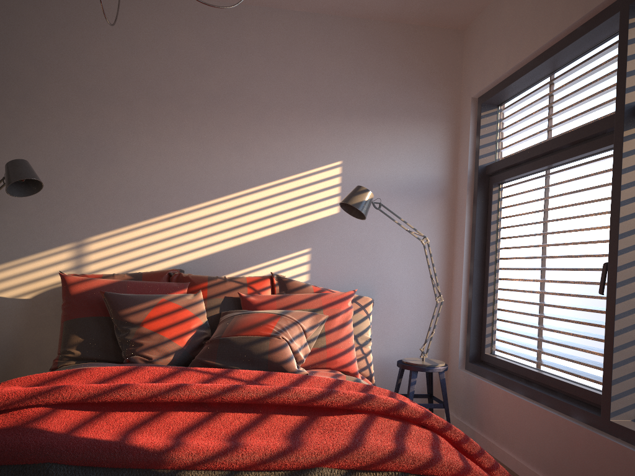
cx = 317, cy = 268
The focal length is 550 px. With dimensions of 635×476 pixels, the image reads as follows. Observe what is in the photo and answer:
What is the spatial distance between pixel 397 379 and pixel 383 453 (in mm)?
2027

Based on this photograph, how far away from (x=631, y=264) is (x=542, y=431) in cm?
97

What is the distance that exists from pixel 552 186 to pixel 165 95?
8.50 ft

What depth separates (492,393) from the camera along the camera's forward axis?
11.1 ft

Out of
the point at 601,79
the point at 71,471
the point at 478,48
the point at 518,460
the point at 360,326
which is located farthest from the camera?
the point at 478,48

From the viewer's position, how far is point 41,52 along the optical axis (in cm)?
368

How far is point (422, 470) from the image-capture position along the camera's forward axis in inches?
68.8

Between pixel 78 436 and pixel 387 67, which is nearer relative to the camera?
pixel 78 436

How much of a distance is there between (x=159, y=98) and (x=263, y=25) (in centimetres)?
90

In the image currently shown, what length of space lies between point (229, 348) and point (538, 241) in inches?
75.1

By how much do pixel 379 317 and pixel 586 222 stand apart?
1.63 metres

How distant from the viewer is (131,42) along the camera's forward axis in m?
3.76

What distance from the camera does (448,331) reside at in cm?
409

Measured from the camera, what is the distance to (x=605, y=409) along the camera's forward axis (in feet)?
7.95

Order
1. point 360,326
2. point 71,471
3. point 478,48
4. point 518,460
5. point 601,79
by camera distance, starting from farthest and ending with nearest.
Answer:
point 478,48 > point 360,326 > point 518,460 > point 601,79 > point 71,471

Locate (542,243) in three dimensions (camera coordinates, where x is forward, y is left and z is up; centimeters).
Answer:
(322, -132, 14)

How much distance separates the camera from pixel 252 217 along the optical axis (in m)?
3.88

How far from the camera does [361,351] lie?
11.4ft

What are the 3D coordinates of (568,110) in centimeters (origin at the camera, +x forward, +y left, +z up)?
(303, -138, 87)

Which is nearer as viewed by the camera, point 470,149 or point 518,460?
point 518,460

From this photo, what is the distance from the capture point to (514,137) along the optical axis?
3.62 m

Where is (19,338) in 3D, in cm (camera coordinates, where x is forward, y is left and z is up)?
(366, 199, -47)

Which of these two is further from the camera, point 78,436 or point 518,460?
point 518,460
